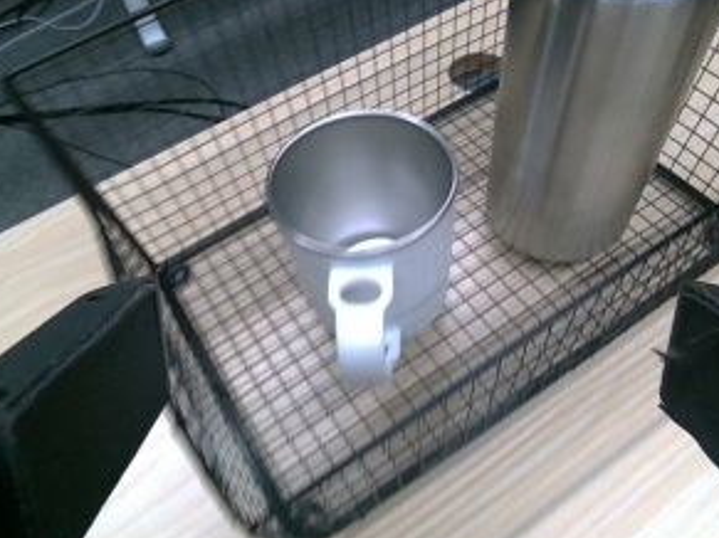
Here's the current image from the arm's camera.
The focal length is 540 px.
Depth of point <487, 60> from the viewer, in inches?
17.5 in

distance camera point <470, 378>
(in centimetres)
19.7 cm

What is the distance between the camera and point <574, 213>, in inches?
11.0 in

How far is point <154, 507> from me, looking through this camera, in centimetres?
28.2 cm

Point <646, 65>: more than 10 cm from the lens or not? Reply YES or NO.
YES

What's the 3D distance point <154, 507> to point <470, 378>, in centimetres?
19.1 cm

